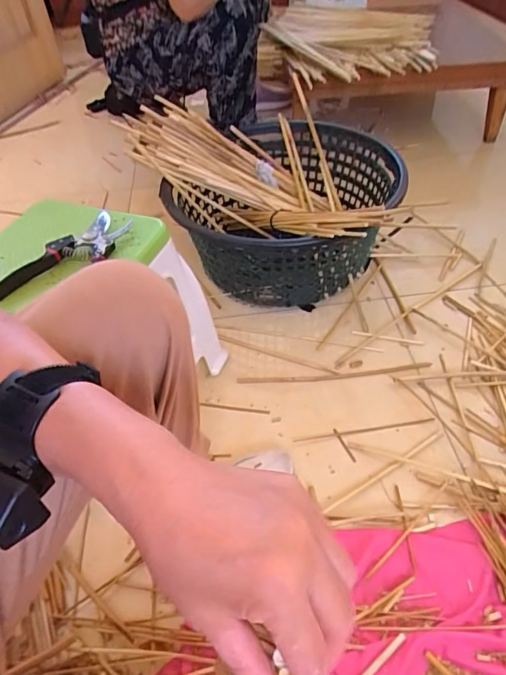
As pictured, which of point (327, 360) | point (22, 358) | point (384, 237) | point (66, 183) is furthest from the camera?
point (66, 183)

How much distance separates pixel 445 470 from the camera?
0.727 meters

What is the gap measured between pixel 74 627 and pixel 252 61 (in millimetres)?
1280

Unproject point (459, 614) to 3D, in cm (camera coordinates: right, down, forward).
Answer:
(26.7, 35.8, 59.3)

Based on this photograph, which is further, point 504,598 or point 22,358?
point 504,598

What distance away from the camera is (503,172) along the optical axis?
1509 millimetres

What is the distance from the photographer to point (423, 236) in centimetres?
113.7

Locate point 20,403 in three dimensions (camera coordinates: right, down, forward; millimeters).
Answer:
(-130, 37, 258)

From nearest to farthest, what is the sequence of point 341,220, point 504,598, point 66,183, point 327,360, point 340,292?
point 504,598
point 341,220
point 327,360
point 340,292
point 66,183

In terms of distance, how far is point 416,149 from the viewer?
152.2 centimetres

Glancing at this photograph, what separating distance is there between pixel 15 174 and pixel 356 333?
141.1 cm

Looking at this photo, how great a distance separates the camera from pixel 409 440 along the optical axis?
2.557ft

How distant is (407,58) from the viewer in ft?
4.526

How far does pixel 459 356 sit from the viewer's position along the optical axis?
892 mm

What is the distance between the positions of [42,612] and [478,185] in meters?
1.653

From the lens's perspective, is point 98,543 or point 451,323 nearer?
point 98,543

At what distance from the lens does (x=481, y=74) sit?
1.257 metres

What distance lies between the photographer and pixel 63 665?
58.3cm

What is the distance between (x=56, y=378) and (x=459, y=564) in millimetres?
610

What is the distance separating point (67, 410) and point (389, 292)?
0.900 metres

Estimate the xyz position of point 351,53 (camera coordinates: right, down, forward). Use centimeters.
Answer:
(28.3, -81.9, 132.6)

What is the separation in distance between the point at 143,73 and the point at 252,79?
0.342 meters

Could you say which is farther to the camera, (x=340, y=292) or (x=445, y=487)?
(x=340, y=292)
